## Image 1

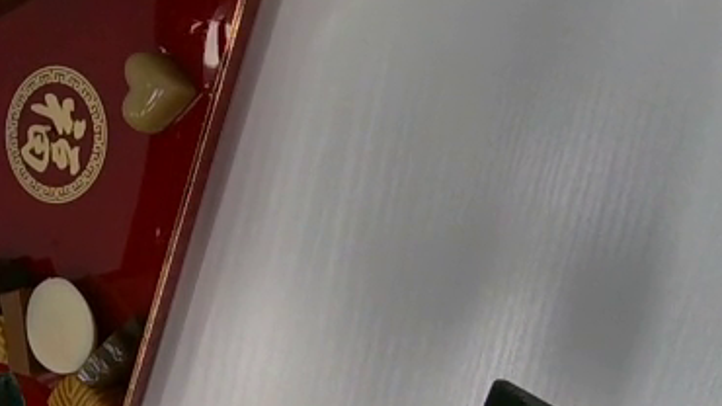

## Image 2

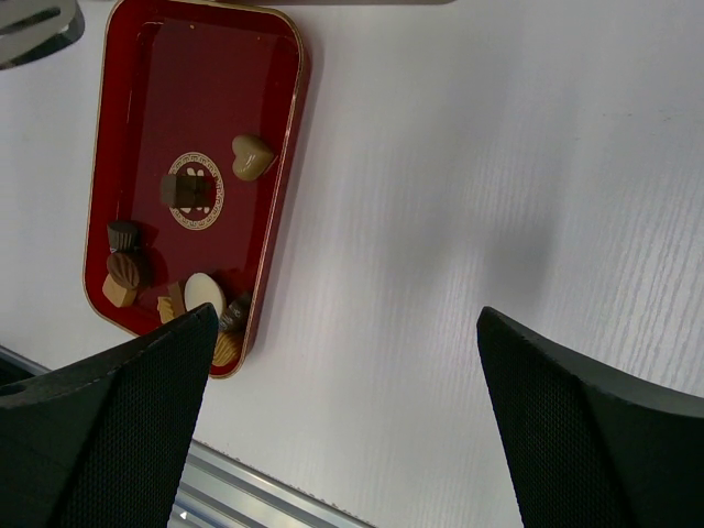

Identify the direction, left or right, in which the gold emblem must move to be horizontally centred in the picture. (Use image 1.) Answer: right
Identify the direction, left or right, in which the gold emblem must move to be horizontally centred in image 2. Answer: right
